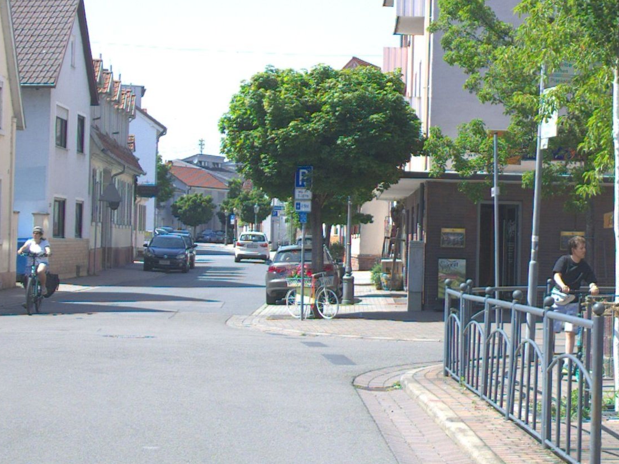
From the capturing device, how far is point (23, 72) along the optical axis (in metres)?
49.7

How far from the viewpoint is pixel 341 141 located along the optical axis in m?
37.4

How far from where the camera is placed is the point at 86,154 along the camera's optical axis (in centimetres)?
6145

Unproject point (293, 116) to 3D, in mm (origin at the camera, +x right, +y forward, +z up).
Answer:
(-301, 37277, 2245)

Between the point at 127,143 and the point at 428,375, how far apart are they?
1991 inches

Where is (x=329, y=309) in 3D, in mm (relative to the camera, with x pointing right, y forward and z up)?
(410, 38780, -1566)

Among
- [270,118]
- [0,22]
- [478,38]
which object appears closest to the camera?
[478,38]

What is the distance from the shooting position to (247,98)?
39.2m

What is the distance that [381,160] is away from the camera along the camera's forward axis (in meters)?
37.2

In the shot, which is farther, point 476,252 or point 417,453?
point 476,252

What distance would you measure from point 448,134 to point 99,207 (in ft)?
103

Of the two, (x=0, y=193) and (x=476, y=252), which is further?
(x=0, y=193)

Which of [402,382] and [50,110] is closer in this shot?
[402,382]

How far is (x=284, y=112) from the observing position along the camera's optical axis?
124ft

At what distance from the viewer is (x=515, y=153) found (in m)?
33.5

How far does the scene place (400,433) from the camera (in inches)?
584

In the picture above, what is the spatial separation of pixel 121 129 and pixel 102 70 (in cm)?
1054

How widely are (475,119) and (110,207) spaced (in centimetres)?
2872

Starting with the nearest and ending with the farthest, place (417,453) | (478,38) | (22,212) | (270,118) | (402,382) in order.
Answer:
(417,453), (402,382), (478,38), (270,118), (22,212)

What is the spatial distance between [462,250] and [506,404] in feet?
78.7

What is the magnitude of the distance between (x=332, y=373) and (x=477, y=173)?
15032 millimetres

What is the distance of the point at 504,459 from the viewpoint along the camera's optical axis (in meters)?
12.4

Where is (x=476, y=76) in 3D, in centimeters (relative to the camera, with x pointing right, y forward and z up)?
(351, 4039, 325)
